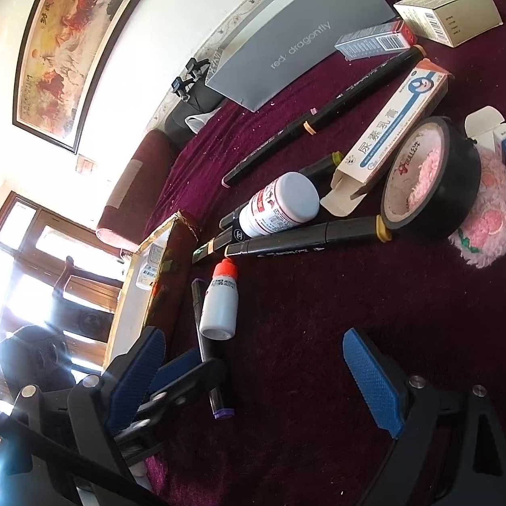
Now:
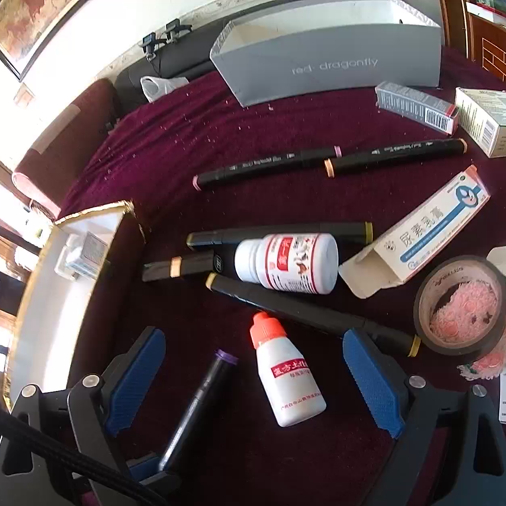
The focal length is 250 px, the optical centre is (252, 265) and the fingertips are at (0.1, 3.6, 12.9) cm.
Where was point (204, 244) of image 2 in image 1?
[228, 223]
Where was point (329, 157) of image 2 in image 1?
[307, 119]
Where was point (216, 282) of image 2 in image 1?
[229, 248]
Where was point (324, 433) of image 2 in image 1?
[321, 358]
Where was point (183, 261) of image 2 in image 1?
[214, 240]
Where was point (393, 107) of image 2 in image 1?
[358, 53]
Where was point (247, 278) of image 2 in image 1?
[253, 234]
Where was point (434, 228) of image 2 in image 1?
[389, 126]
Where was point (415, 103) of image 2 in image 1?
[366, 39]
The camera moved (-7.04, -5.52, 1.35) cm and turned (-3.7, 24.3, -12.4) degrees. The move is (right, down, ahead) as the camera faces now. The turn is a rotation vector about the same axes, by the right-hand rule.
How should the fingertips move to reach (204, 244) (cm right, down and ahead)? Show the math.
Same point in image 1: (228, 223)
Lens distortion: small
Without the rotation = (228, 223) rotated by (3.7, -24.3, 12.4) degrees = (122, 181)
Shift in x = 122 - 204 = -82 px
Pixels from centre = 122 - 252 = -130 px
Depth = (focal length · move right - pixels from centre · move ahead) / shift = (250 · (-7.04) - (-130) · 1.35) / (-82) = (-1760 - (-175.5)) / (-82) = -1584.5 / (-82) = 19.3 cm
Right of the camera = (x - centre x) · depth / focal length = (204 - 252) · 19.3 / 250 = -3.7 cm
Down from the camera = (y - centre y) · depth / focal length = (244 - 265) · 19.3 / 250 = -1.6 cm
From the fingertips = (right, down, depth) - fingertips = (-3.7, -1.6, 19.3) - (0.1, 3.6, 12.9) = (-3.8, -5.2, 6.4) cm
Would the fingertips close on that exact spot? no
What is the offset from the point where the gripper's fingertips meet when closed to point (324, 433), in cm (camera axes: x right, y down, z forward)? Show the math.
Same point in image 1: (321, 358)
Lens distortion: too large to triangulate
Depth ≈ 11.8 cm
Right of the camera ≈ 4.3 cm
Down from the camera ≈ 9.9 cm
From the fingertips = (right, down, depth) - fingertips = (4.3, 9.9, 11.8) - (0.1, 3.6, 12.9) = (4.2, 6.3, -1.1) cm
Would the fingertips close on that exact spot? no
